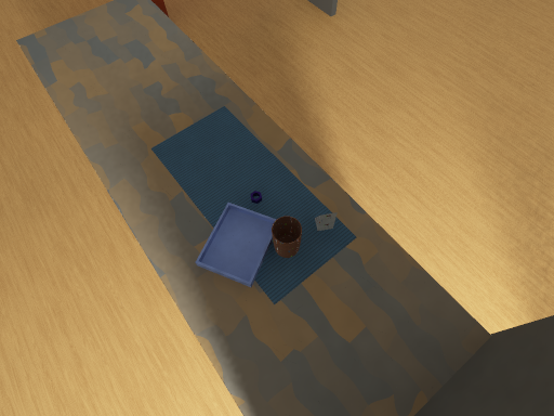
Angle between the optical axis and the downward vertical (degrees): 29
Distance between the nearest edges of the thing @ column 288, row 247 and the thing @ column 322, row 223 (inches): 2.4
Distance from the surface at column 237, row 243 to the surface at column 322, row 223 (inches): 9.7
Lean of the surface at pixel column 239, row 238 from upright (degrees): 90
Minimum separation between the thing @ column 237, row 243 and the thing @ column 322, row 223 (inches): 4.1
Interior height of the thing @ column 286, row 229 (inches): 4.2
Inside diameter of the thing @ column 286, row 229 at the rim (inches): 2.9
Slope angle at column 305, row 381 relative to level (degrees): 0
